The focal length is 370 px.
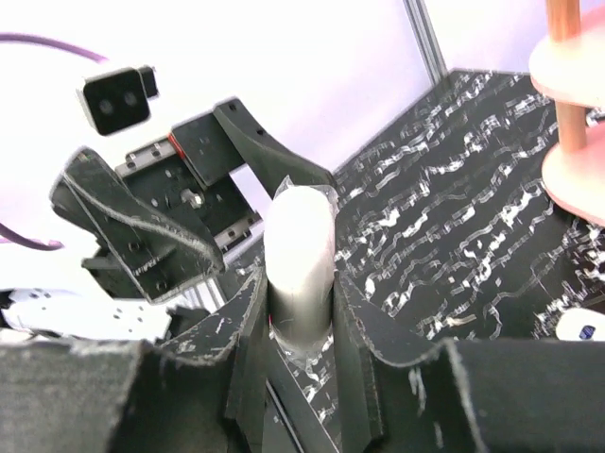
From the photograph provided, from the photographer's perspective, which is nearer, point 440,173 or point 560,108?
point 560,108

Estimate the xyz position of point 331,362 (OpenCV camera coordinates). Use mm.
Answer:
(35, 187, 521)

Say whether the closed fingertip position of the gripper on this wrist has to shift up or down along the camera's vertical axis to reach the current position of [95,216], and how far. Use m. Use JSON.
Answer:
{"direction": "up", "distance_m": 0.028}

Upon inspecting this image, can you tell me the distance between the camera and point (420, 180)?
2.227ft

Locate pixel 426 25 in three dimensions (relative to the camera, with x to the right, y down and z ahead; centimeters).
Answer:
(27.1, -46.1, 82.5)

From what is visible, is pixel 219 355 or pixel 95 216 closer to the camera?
pixel 219 355

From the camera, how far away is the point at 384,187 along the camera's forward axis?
719 mm

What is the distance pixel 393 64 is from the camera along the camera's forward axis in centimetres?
84.9

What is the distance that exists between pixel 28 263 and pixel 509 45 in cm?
86.1

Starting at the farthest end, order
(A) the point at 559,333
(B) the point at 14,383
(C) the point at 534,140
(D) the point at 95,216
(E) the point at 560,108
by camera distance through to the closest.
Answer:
(C) the point at 534,140 > (E) the point at 560,108 > (A) the point at 559,333 > (D) the point at 95,216 > (B) the point at 14,383

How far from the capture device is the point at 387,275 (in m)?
0.573

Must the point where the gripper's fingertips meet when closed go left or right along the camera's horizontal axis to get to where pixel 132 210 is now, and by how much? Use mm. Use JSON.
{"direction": "left", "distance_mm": 98}

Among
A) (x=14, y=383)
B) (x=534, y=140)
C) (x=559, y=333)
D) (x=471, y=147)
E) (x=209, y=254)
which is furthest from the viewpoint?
(x=471, y=147)

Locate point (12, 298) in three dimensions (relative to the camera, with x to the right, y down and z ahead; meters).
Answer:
(-0.363, 0.085, 0.453)

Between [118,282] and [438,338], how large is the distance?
376 mm

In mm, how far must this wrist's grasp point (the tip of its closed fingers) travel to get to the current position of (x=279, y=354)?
469

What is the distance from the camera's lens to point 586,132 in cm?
51.7

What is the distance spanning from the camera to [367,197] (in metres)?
0.723

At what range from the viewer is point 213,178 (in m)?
0.273

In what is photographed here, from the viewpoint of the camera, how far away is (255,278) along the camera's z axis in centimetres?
13.2

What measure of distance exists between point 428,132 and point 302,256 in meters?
0.722

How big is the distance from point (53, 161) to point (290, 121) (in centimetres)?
45.3

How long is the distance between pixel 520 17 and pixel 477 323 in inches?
22.06

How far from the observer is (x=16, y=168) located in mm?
623

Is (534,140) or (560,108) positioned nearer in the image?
(560,108)

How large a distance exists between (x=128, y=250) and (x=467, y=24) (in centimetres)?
81.3

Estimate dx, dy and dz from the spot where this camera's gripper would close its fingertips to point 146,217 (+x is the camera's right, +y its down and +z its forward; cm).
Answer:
(-8.9, -2.7, 5.9)
